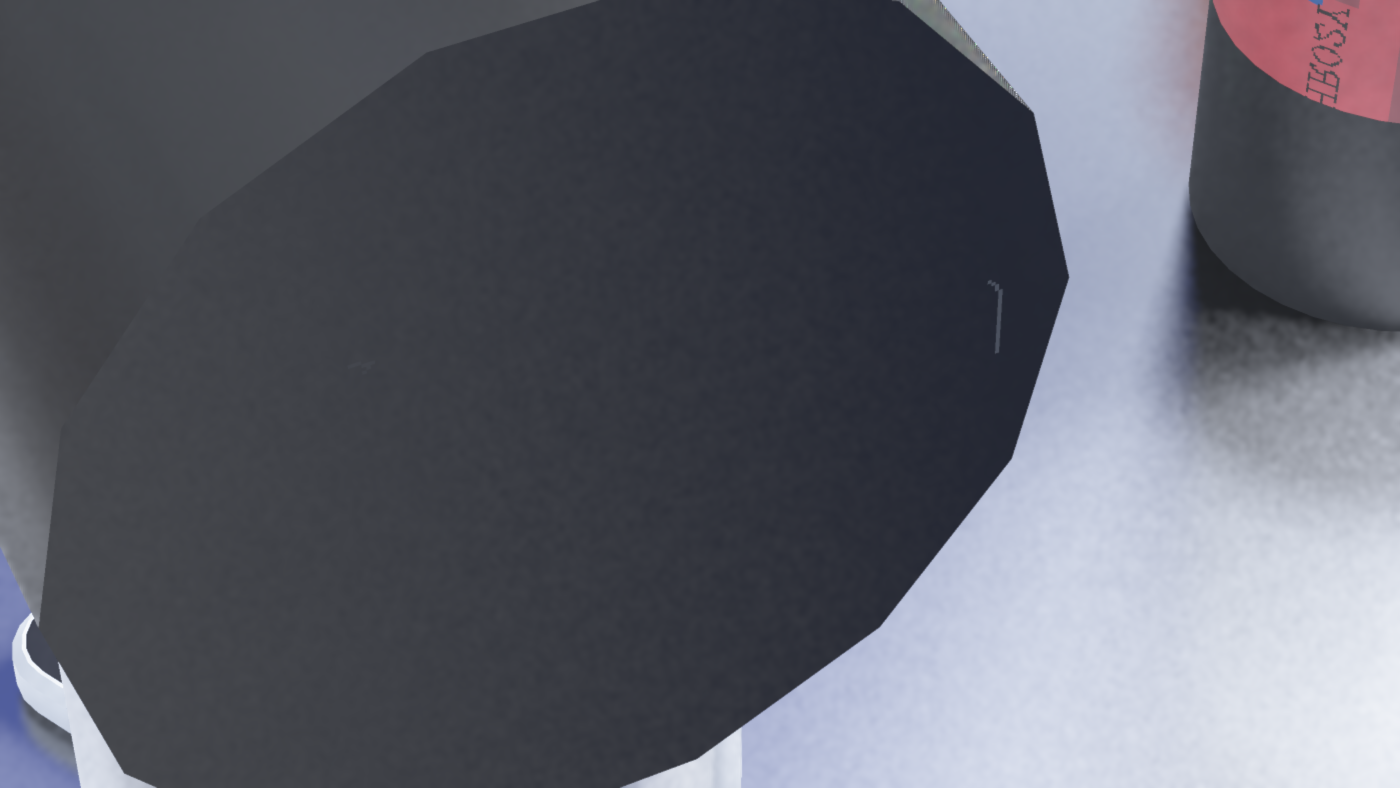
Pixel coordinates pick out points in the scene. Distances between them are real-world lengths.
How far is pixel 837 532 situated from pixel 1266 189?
0.895ft

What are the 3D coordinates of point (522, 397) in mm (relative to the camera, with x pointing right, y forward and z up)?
(-13, 276, 0)

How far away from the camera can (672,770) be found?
1.123ft

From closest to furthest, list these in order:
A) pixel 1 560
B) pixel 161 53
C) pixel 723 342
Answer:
1. pixel 161 53
2. pixel 723 342
3. pixel 1 560

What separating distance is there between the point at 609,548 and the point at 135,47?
5.6 centimetres

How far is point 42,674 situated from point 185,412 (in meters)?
0.255

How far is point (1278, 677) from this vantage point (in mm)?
519

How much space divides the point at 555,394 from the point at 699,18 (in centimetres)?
3.3

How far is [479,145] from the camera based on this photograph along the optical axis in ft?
0.847

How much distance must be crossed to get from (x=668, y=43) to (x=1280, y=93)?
0.991 ft

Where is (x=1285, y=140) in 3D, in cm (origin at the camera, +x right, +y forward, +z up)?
(8.5, 55.3, 3.7)

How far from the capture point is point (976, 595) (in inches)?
20.87

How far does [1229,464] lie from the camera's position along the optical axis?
548 millimetres

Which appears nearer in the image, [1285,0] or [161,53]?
[161,53]

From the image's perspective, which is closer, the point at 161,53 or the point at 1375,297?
the point at 161,53

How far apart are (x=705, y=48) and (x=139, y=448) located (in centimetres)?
4.8

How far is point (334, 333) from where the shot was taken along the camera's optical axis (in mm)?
264

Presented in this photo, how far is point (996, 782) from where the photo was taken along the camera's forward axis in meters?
0.506

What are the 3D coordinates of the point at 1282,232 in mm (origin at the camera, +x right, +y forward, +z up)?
(86, 564, 24)

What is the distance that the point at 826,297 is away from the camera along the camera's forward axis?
0.930 feet

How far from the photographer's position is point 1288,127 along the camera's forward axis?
551 millimetres

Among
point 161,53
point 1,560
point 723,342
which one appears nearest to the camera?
point 161,53

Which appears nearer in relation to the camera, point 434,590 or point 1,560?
point 434,590
